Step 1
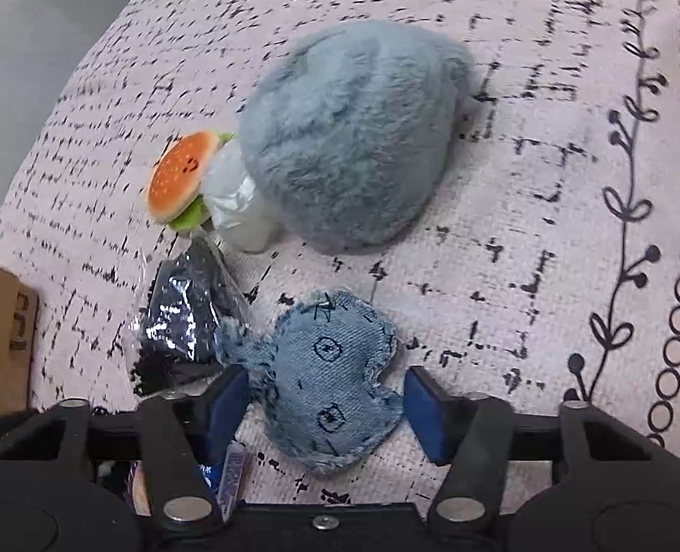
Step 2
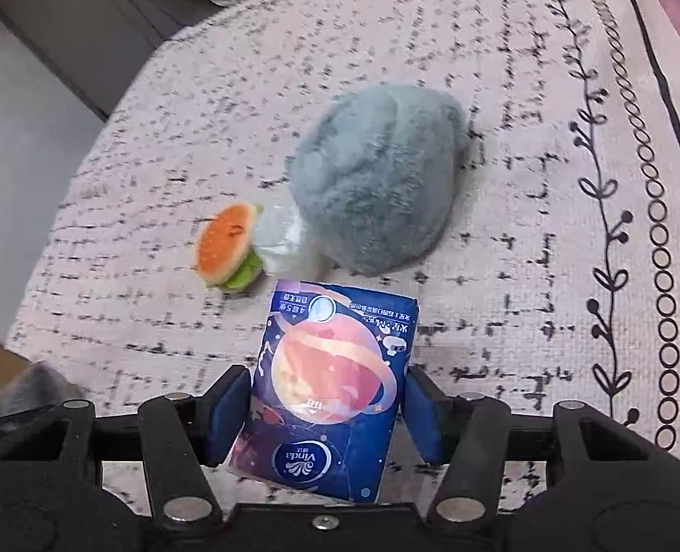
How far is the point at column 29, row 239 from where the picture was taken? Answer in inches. around 50.2 in
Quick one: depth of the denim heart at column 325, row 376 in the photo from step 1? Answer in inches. around 5.3 in
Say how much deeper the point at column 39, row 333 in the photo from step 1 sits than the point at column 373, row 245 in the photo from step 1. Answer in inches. around 5.0 in
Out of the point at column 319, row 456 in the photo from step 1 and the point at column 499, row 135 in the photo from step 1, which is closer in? the point at column 319, row 456 in the photo from step 1
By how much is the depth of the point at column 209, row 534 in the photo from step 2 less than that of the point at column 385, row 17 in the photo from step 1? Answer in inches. 7.8 in
